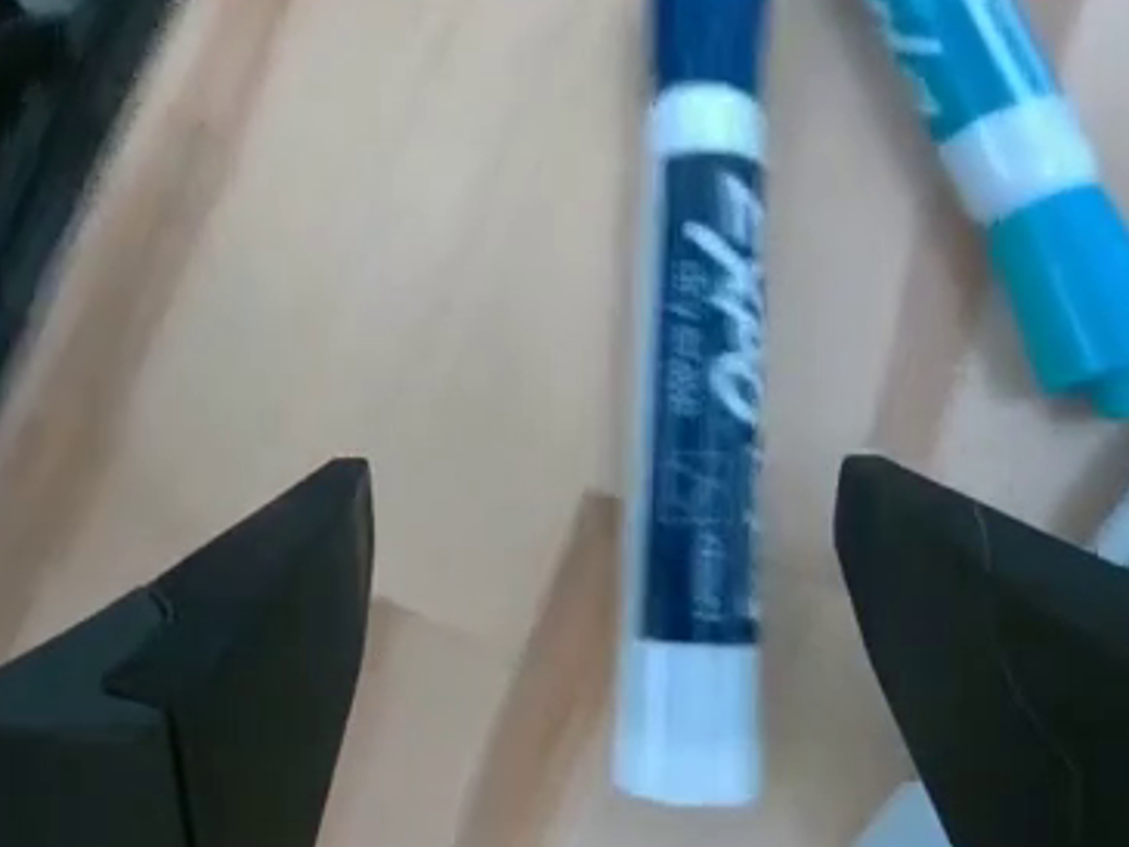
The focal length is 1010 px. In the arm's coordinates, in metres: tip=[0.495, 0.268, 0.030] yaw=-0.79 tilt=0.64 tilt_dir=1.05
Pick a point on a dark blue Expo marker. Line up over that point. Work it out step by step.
Dark blue Expo marker: pixel (706, 344)
Going straight down, the gripper lands at: (621, 502)
Error right in the picture ≈ 0.012 m
Error up in the picture ≈ 0.019 m
Picture right, in the arm's axes = (cos(yaw), sin(yaw)) = (cos(-0.79), sin(-0.79)) = (0.704, -0.710)
Picture up, in the arm's axes = (-sin(yaw), cos(yaw)) = (0.710, 0.704)
Move = error right × picture right + error up × picture up = 0.012 × (0.704, -0.710) + 0.019 × (0.710, 0.704) = (0.022, 0.005) m
Goal = tip + move = (0.495, 0.268) + (0.022, 0.005) = (0.517, 0.273) m
Distance to move = √(0.022² + 0.005²) = 0.023 m
Lined up before moving (within 0.02 m)? 0.023 ≥ 0.02, so no
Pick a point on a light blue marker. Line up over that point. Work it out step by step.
Light blue marker: pixel (969, 51)
Going straight down, the gripper lands at: (621, 502)
Error right in the picture ≈ 0.048 m
Error up in the picture ≈ 0.058 m
Picture right, in the arm's axes = (cos(yaw), sin(yaw)) = (cos(-0.79), sin(-0.79)) = (0.704, -0.710)
Picture up, in the arm's axes = (-sin(yaw), cos(yaw)) = (0.710, 0.704)
Move = error right × picture right + error up × picture up = 0.048 × (0.704, -0.710) + 0.058 × (0.710, 0.704) = (0.075, 0.007) m
Goal = tip + move = (0.495, 0.268) + (0.075, 0.007) = (0.570, 0.275) m
Distance to move = √(0.075² + 0.007²) = 0.075 m
Lined up before moving (within 0.02 m)? 0.075 ≥ 0.02, so no
